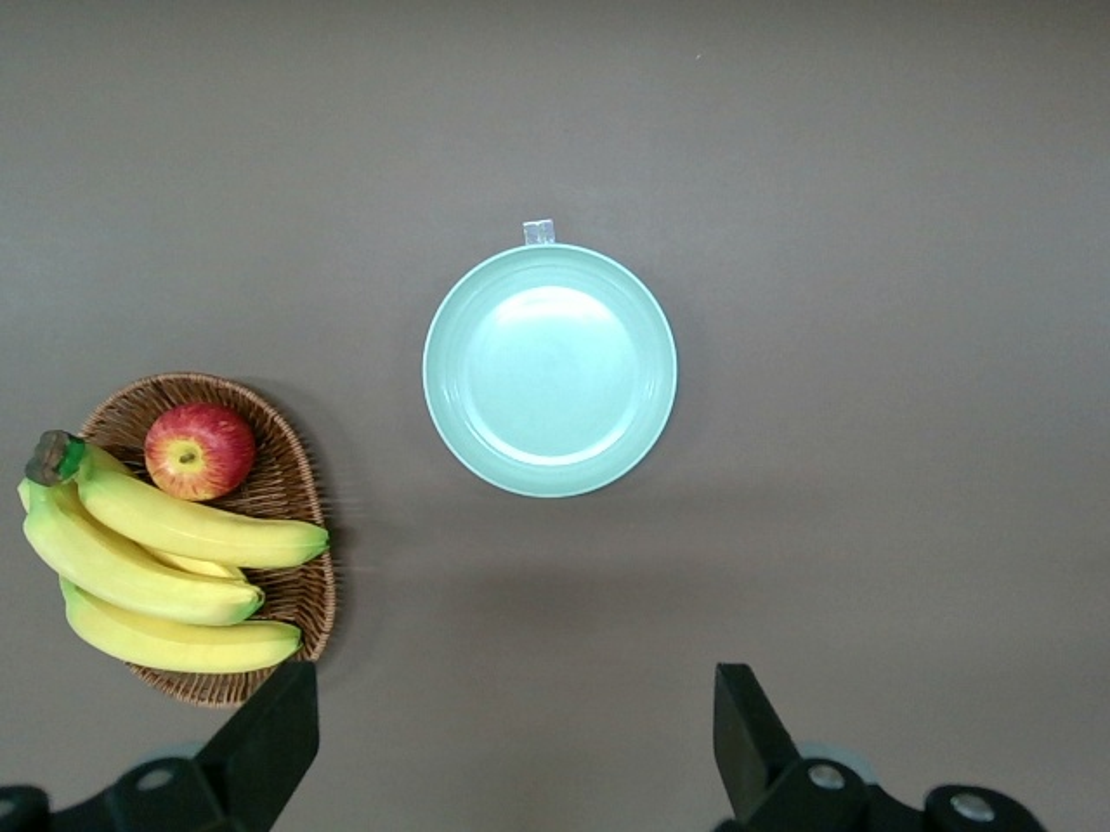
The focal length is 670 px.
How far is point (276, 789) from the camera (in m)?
0.13
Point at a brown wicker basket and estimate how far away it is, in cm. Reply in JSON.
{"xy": [280, 489], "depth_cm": 55.2}
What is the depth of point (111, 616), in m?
0.51
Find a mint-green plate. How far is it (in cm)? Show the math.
Position in the image: (548, 351)
Edge pixels: (424, 370), (675, 370)
Size in the image = 675 - 424 = 251 px
Physical size ≈ 19.6 cm
Distance from the camera = focal length × physical size / size in the image = 670 × 19.6 / 251 = 52.3 cm
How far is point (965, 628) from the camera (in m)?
0.56
